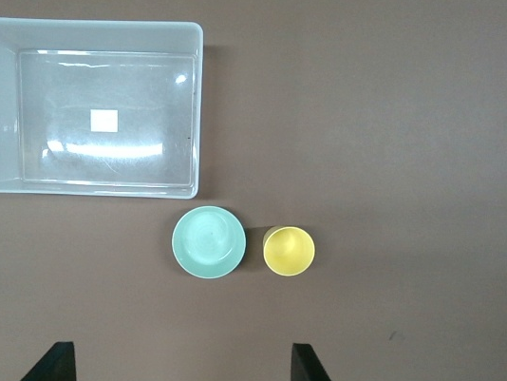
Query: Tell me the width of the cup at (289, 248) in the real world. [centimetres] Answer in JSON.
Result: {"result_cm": 7.7}
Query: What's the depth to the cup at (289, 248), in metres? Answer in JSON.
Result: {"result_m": 0.592}
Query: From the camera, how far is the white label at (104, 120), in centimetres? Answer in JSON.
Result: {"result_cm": 61.2}
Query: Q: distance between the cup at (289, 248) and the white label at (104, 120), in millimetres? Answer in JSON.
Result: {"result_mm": 370}
